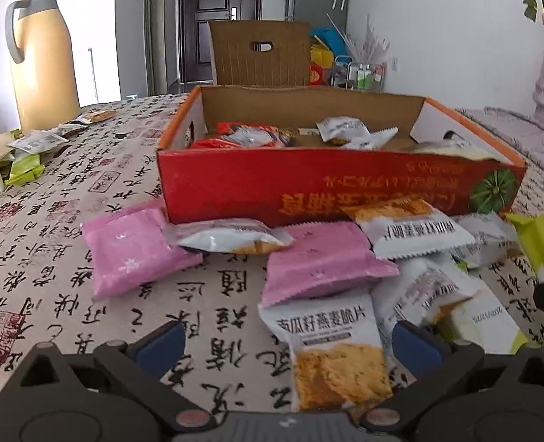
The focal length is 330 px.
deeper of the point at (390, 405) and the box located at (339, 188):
the box located at (339, 188)
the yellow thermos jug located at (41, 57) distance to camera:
442 mm
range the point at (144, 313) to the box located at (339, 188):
163 mm
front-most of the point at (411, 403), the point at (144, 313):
the point at (411, 403)
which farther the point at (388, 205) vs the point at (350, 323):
the point at (388, 205)
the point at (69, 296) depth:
193 mm
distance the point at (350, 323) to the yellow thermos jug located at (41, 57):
667 mm
